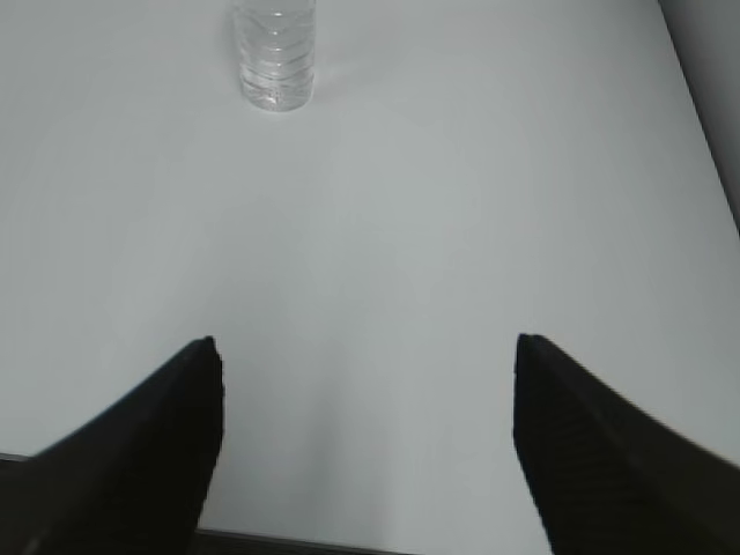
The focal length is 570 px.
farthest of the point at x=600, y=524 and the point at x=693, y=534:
the point at x=600, y=524
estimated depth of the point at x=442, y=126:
49.2 centimeters
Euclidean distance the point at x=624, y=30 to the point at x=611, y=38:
2.5 centimeters
